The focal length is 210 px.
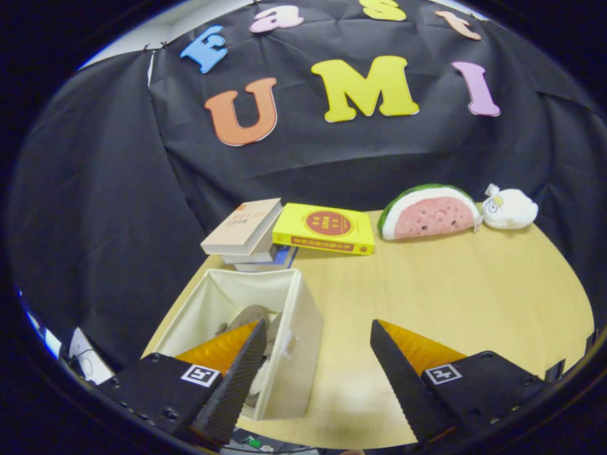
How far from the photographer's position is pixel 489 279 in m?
0.336

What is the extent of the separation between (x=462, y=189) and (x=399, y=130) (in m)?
0.395

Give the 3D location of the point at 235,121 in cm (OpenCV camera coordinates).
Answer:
(-29.8, -51.0, 75.6)

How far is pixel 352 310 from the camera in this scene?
403 mm

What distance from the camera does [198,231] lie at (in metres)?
1.049

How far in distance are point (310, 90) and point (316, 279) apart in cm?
74.2

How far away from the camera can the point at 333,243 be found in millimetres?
550

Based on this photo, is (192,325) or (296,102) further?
(296,102)

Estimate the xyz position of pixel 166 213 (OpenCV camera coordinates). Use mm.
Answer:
(-671, -80, 879)

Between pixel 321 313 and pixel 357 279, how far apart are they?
0.129 m

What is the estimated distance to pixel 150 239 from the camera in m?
0.799

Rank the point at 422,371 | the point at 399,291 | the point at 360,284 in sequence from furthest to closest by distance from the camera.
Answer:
the point at 360,284 > the point at 399,291 > the point at 422,371

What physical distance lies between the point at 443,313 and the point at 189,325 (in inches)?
18.85

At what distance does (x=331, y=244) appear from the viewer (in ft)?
1.811

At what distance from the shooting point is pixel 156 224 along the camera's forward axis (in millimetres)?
832

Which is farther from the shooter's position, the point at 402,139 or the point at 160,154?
the point at 160,154

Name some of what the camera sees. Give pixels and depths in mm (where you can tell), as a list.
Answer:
- pale wooden tabletop [464, 288]: 351 mm
- small white plush toy [510, 207]
- yellow book [324, 229]: 581 mm
- watermelon-slice plush [430, 212]: 489 mm
- white fabric storage box [299, 335]: 263 mm

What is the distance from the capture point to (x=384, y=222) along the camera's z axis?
1.848ft
